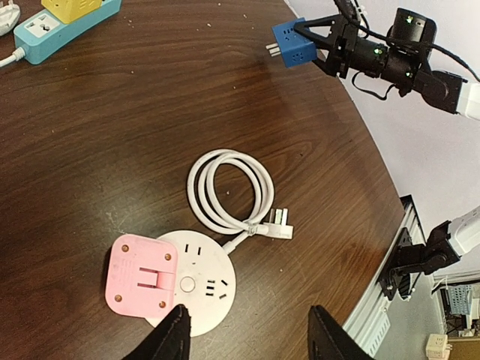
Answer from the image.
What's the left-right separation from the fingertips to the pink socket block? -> It comes to 8.3 cm left.
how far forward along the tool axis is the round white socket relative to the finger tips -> 10.2 cm from the fingertips.
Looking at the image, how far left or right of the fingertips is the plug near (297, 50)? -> Probably 7.6 cm right.
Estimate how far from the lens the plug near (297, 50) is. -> I'd estimate 35.4 cm.
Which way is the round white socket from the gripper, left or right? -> Should be left.
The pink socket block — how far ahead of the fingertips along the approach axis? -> 7.5 cm from the fingertips.
